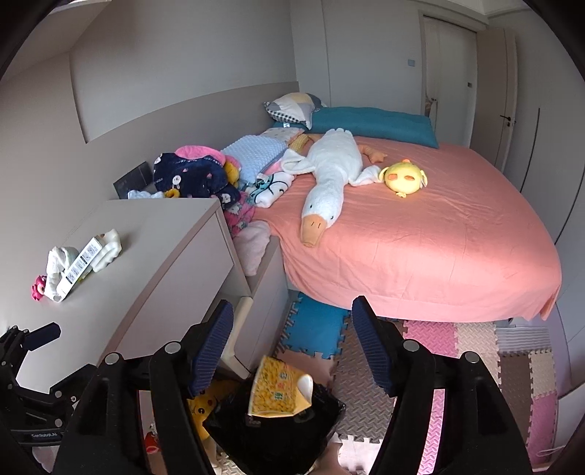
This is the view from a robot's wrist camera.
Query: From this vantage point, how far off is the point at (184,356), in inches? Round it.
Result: 3 inches
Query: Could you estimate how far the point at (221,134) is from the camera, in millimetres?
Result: 1127 millimetres
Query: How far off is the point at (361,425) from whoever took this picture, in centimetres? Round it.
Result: 61 centimetres
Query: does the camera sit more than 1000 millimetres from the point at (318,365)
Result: no
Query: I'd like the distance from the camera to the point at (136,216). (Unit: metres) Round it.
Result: 0.43 metres
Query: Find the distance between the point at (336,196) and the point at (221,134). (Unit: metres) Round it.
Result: 0.81 metres
